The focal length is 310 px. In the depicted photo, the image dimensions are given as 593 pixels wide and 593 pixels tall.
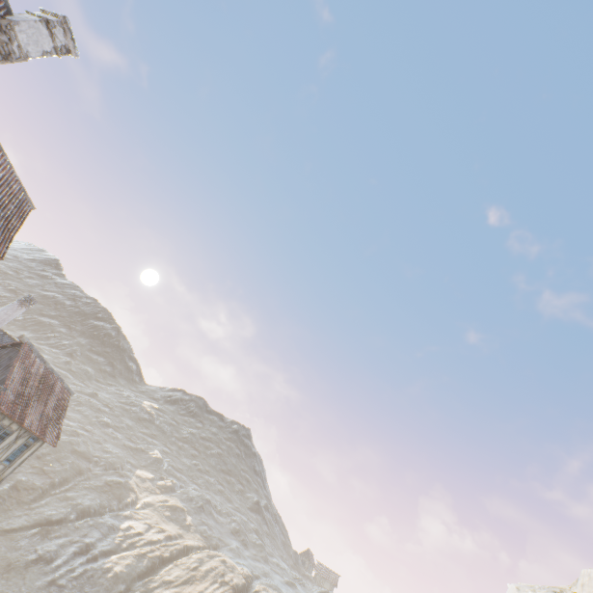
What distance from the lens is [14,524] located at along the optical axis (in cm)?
3160

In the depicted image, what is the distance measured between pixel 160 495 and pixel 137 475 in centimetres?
563

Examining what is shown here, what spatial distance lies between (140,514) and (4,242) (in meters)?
49.2

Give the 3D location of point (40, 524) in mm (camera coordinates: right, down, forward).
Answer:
(-28246, 25020, 33431)

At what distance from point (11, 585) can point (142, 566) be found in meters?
13.4

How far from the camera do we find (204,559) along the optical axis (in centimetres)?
4276

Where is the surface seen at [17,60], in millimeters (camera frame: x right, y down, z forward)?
(-11388, -9644, 12663)

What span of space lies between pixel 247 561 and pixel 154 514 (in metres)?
19.1

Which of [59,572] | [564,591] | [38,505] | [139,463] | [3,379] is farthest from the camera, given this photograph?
[139,463]

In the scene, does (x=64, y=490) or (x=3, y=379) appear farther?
(x=64, y=490)

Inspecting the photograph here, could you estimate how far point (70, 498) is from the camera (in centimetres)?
3925

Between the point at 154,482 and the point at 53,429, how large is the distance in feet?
160

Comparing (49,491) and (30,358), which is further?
(49,491)

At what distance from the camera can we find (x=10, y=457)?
18.0 m

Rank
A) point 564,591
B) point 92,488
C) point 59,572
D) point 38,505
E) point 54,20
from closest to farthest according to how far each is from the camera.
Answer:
1. point 54,20
2. point 564,591
3. point 59,572
4. point 38,505
5. point 92,488

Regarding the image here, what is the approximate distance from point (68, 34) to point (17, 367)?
54.2 ft

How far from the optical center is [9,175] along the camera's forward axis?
45.6ft

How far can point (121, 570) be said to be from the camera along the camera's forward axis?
33.7m

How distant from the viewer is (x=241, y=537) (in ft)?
205

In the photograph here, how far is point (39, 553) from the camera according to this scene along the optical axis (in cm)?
2985

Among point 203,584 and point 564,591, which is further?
point 203,584

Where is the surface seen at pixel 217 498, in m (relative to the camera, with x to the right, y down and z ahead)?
(-19.31, 49.01, 74.28)

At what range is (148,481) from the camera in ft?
190
